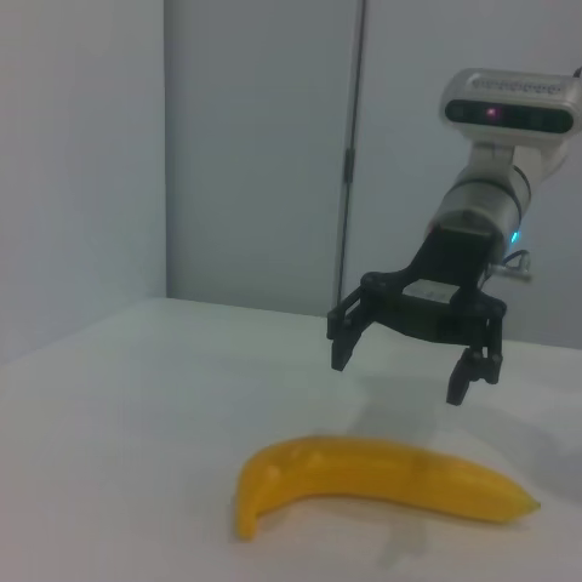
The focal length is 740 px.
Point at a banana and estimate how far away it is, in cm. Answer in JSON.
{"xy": [375, 479], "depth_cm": 49.5}
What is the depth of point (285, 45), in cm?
92.3
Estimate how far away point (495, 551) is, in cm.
45.4
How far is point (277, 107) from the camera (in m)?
0.95
